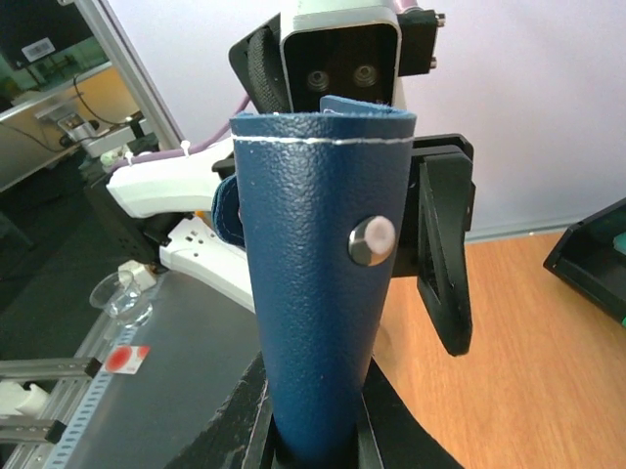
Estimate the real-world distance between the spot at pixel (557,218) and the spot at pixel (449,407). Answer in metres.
0.428
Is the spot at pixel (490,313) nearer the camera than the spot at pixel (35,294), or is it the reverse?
spot at pixel (490,313)
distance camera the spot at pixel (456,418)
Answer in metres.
0.467
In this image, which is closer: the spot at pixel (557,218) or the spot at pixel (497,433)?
spot at pixel (497,433)
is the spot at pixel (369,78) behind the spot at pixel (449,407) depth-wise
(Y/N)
N
